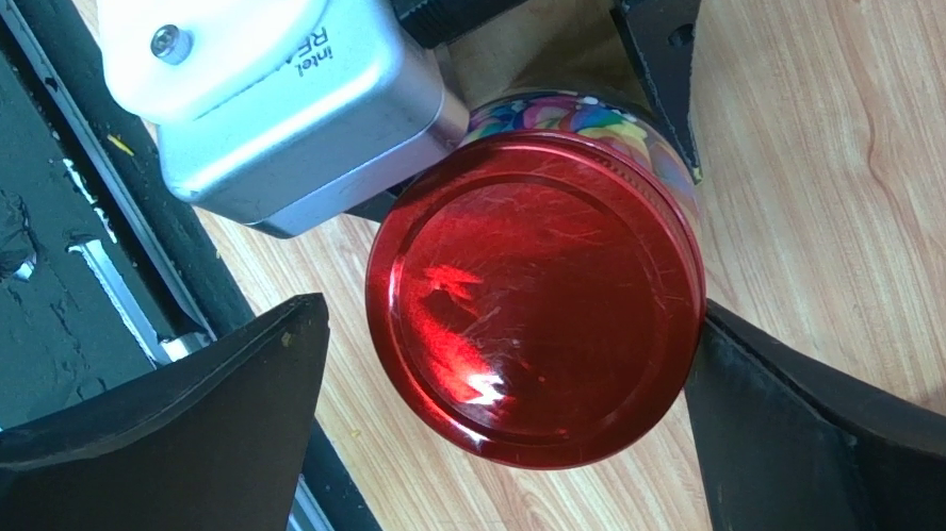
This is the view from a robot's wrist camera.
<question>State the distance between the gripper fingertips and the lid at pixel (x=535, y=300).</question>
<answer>about 2.2 cm</answer>
